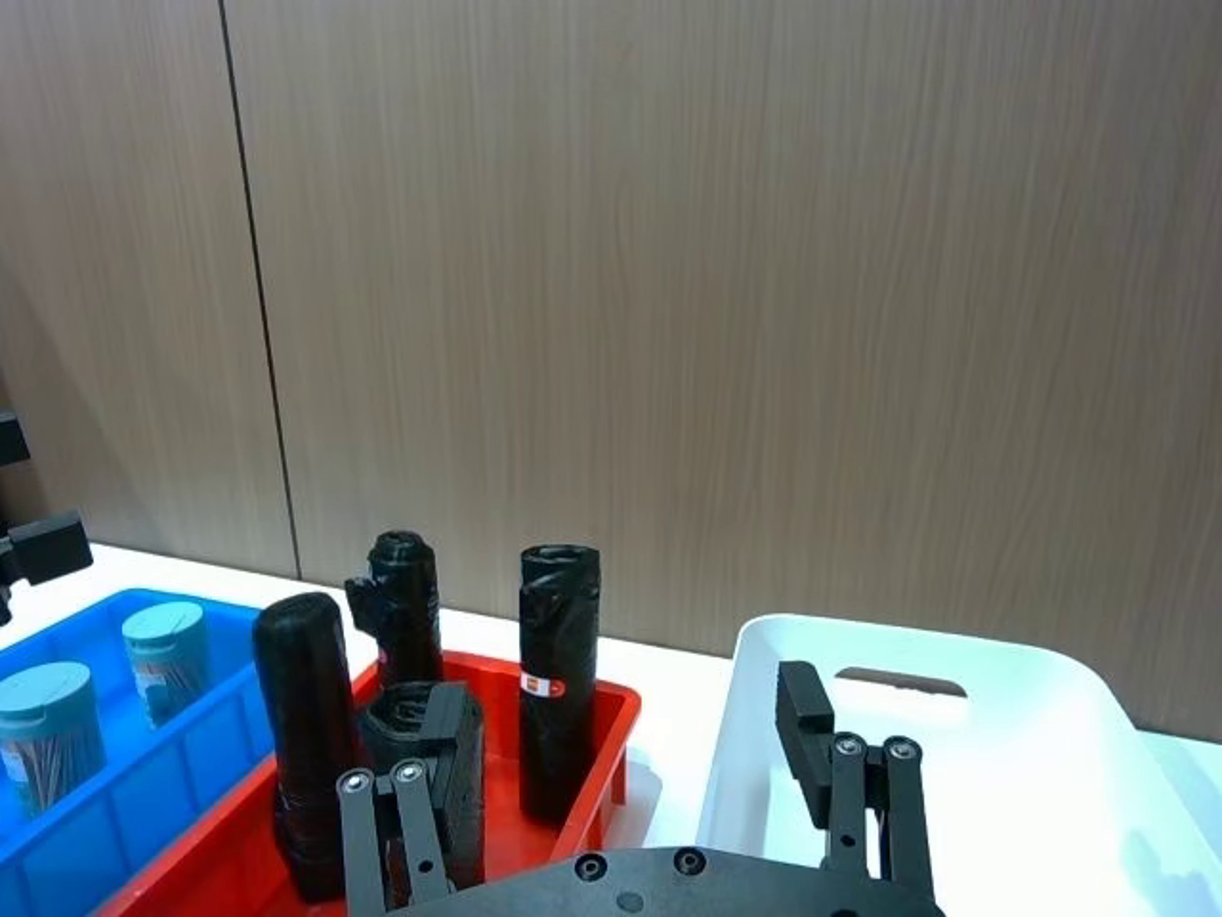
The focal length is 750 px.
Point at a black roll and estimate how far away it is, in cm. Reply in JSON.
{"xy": [562, 581], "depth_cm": 41.2}
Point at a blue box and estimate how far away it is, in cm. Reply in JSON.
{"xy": [65, 858], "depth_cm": 36.8}
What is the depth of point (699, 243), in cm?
53.5
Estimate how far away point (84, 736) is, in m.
0.439
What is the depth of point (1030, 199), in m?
0.464
